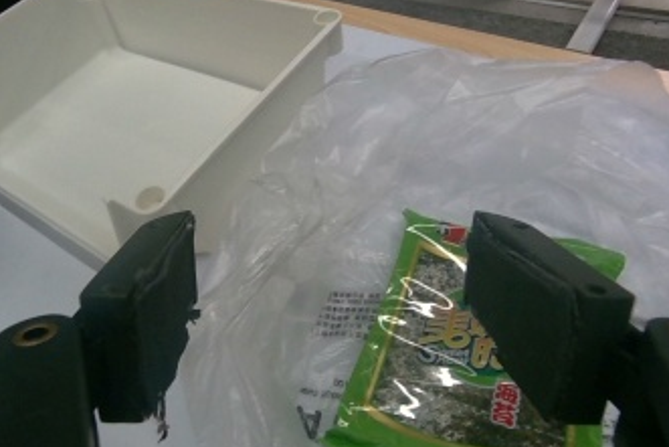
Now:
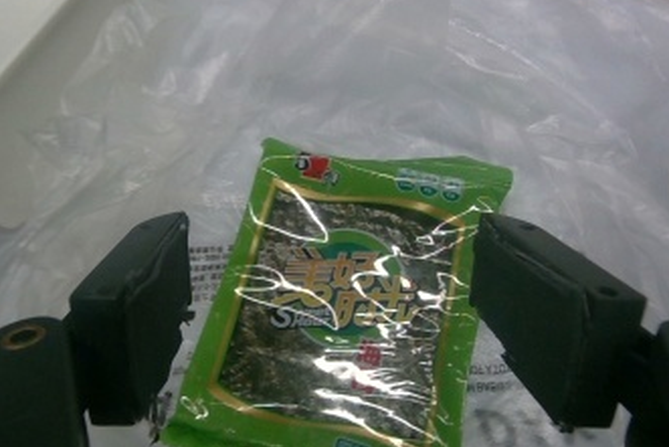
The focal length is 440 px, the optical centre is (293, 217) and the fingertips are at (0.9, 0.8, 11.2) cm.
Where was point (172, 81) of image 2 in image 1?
[337, 157]
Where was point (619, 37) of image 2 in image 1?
out of view
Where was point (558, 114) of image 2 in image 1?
[666, 211]
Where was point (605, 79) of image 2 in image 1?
out of view
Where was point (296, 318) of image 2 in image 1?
[439, 356]
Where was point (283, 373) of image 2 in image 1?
[429, 400]
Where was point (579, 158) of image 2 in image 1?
out of view
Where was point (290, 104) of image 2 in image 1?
[420, 184]
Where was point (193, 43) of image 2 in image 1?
[356, 130]
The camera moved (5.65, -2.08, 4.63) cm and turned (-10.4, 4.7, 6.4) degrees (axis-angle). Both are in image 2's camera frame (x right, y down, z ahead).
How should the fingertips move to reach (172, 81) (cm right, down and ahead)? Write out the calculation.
Match in image 1: (337, 157)
Lens distortion: small
Without the rotation = (337, 157) rotated by (10.4, -4.7, -6.4) degrees = (290, 70)
Disparity in x = 290 − 172 = 118 px
Pixels from centre = 290 − 293 = -3 px
Depth = (focal length × move right − pixels from centre × move ahead) / disparity = (440 × 5.65 − (-3) × 4.63) / 118 = (2486 − (-13.89)) / 118 = 2499.89 / 118 = 21.2 cm
Right of the camera = (x − centre x) × depth / focal length = (172 − 293) × 21.2 / 440 = -5.8 cm
Down from the camera = (y − centre y) × depth / focal length = (81 − 217) × 21.2 / 440 = -6.6 cm
From the fingertips = (right, down, depth) − fingertips = (-5.8, -6.6, 21.2) − (0.9, 0.8, 11.2) = (-6.7, -7.4, 10.0) cm
Is that point where the fingertips would close? no
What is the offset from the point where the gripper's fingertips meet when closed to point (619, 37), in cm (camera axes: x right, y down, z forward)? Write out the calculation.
Match in image 1: out of view, so can't triangulate
Depth ≈ 18.0 cm
Right of the camera ≈ 13.5 cm
Down from the camera ≈ -7.5 cm
From the fingertips = (right, down, depth) − fingertips = (13.5, -7.5, 18.0) − (0.9, 0.8, 11.2) = (12.6, -8.3, 6.8) cm
Is that point where the fingertips would close? no
